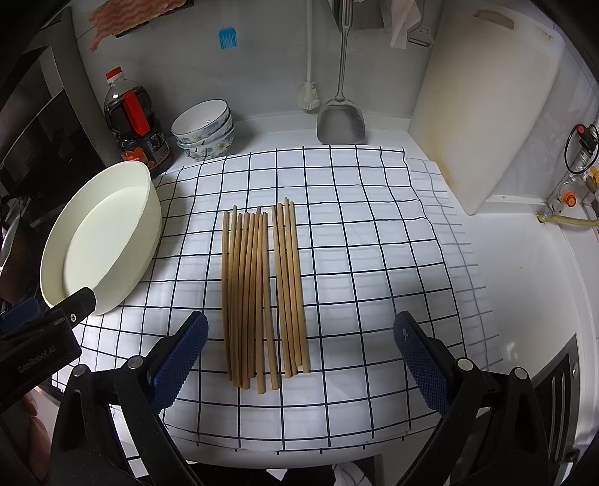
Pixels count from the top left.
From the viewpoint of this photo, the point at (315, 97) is 0.394 metres away.
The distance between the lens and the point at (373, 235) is 0.319 metres.
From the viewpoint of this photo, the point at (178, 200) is 0.358 metres away.
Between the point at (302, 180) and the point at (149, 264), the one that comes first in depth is the point at (149, 264).
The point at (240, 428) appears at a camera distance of 0.193 metres.
